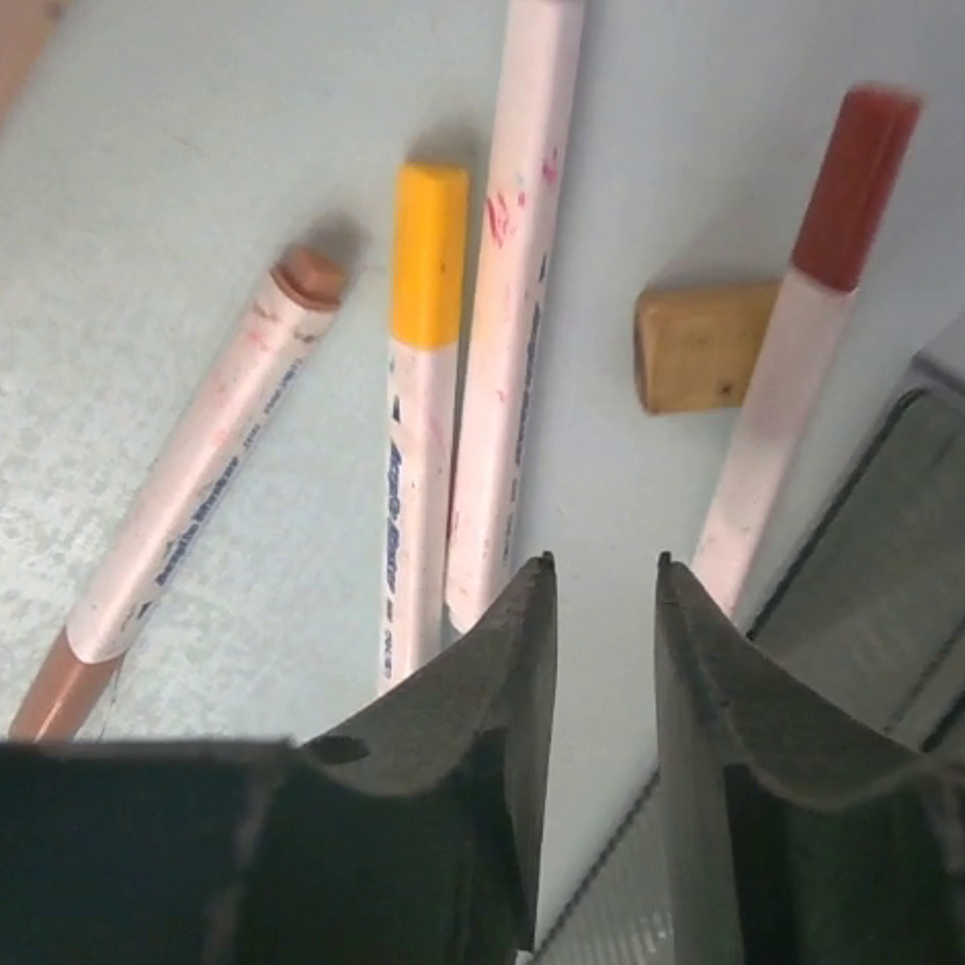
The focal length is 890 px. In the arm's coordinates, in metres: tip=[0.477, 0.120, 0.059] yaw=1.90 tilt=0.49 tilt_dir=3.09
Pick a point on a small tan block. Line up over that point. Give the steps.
Small tan block: at (699, 324)
Where the gripper would land: (568, 474)
Offset right in the picture ≈ 0.024 m
Offset up in the picture ≈ 0.034 m
Picture right, in the arm's axes = (cos(yaw), sin(yaw)) = (cos(1.90), sin(1.90)) = (-0.323, 0.946)
Picture up, in the arm's axes = (-sin(yaw), cos(yaw)) = (-0.946, -0.323)
Move = offset right · picture right + offset up · picture up = 0.024 · (-0.323, 0.946) + 0.034 · (-0.946, -0.323) = (-0.040, 0.012) m
Goal = tip + move = (0.477, 0.120) + (-0.040, 0.012) = (0.437, 0.132) m
Distance to move = √((-0.040)² + 0.012²) = 0.042 m
Lined up before the move (within 0.02 m)? 0.042 ≥ 0.02, so no
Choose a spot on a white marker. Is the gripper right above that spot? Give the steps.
White marker: at (537, 74)
Where the gripper would land: (568, 474)
Offset right in the picture ≈ -0.004 m
Offset up in the picture ≈ 0.077 m
Picture right, in the arm's axes = (cos(yaw), sin(yaw)) = (cos(1.90), sin(1.90)) = (-0.323, 0.946)
Picture up, in the arm's axes = (-sin(yaw), cos(yaw)) = (-0.946, -0.323)
Move = offset right · picture right + offset up · picture up = -0.004 · (-0.323, 0.946) + 0.077 · (-0.946, -0.323) = (-0.072, -0.029) m
Goal = tip + move = (0.477, 0.120) + (-0.072, -0.029) = (0.405, 0.091) m
Distance to move = √((-0.072)² + (-0.029)²) = 0.078 m
Lined up (within 0.02 m)? 0.078 ≥ 0.02, so no
